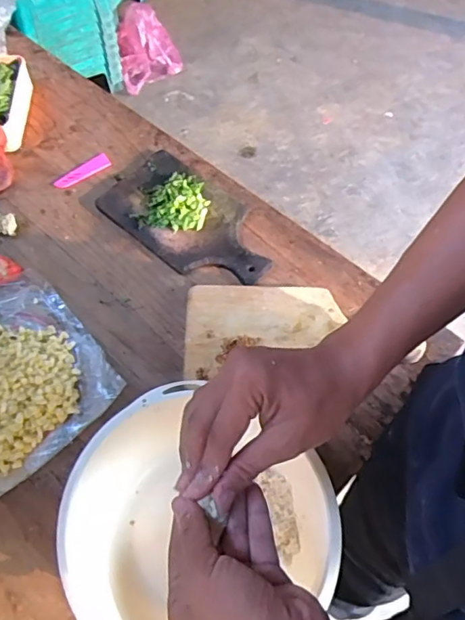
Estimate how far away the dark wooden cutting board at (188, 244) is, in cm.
73.2
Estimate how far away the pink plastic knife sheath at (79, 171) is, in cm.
79.9
